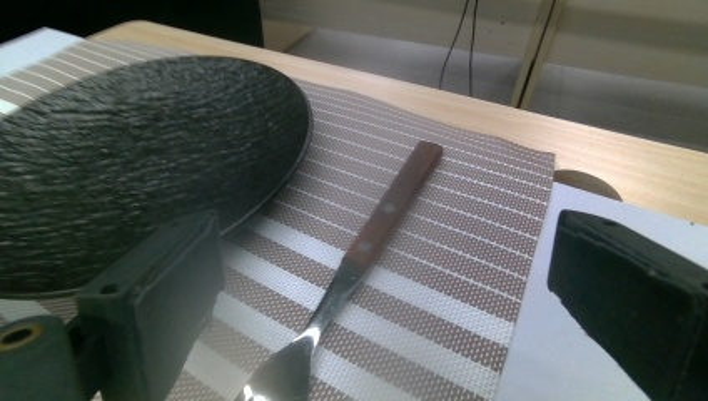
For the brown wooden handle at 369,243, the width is 1.4 centimeters.
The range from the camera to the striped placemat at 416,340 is 14.7 centimeters.
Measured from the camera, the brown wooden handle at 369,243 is 17.5 centimeters away.
